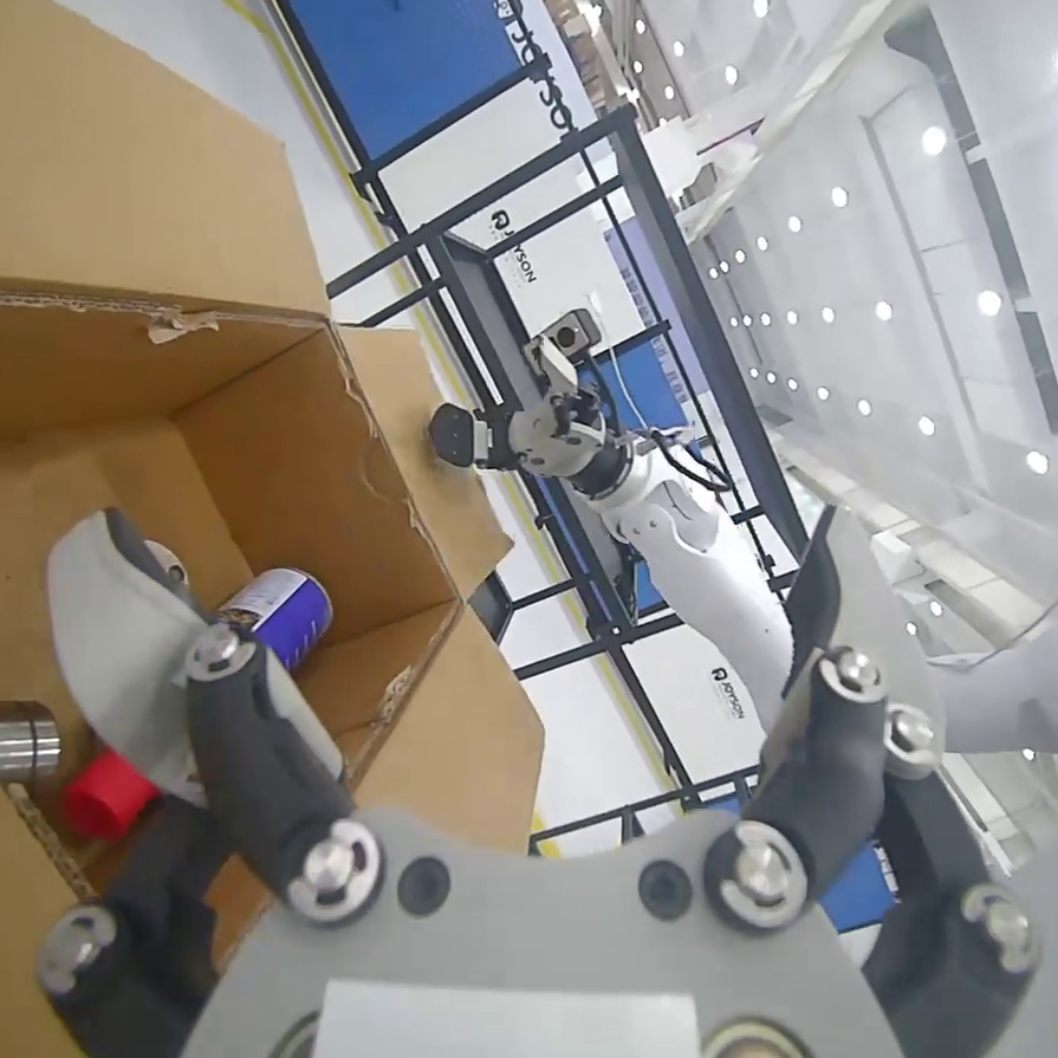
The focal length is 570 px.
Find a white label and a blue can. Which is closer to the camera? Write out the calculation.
White label: pixel (389, 1043), depth ≈ 4.5 cm
Blue can: pixel (284, 605), depth ≈ 38.1 cm
Depths: 4.5 < 38.1
Closer to the camera: white label
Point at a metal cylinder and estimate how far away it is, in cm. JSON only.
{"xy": [17, 739], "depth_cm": 22.2}
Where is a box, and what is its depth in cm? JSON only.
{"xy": [75, 297], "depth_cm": 20.8}
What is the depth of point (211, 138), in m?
0.301
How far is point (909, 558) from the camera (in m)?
5.234
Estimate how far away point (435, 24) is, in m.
2.663
